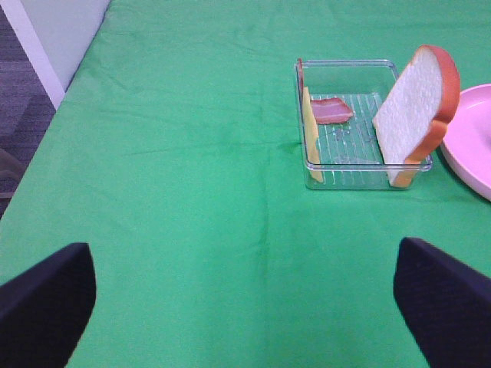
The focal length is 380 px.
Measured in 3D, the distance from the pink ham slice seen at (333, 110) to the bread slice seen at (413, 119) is 0.133 m.
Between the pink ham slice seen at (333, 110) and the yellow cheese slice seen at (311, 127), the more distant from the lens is the pink ham slice.
